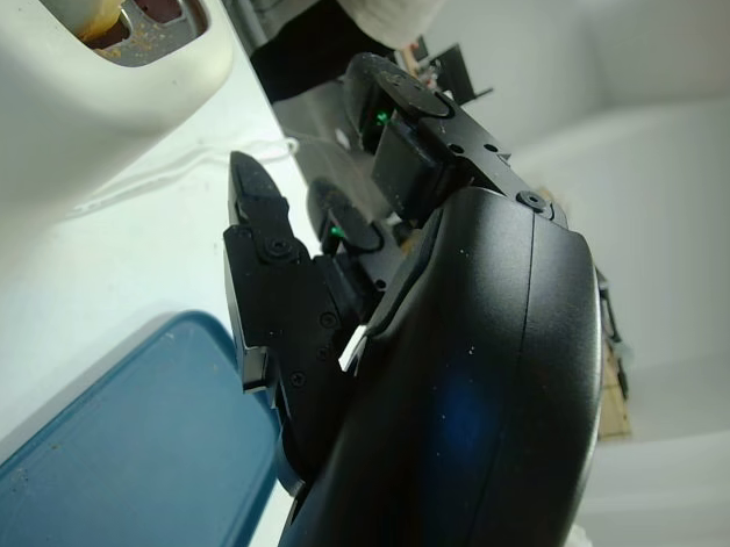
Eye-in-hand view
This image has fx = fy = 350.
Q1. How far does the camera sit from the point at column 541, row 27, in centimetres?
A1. 273.0 centimetres

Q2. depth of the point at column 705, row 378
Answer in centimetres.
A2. 285.9 centimetres

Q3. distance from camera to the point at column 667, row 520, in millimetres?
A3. 2755 millimetres

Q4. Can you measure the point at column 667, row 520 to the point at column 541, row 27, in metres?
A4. 4.004 metres

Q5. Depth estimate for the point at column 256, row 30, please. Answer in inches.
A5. 74.9 inches

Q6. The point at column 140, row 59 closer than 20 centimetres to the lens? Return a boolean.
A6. True

